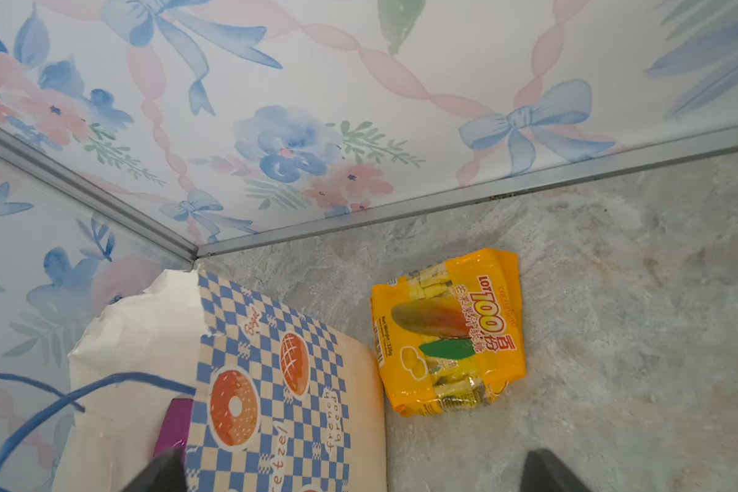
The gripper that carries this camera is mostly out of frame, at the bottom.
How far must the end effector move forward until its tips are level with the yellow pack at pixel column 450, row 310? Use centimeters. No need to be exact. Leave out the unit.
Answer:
31
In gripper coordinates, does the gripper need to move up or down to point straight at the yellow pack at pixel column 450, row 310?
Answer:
down
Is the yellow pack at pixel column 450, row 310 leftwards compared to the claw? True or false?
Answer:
false
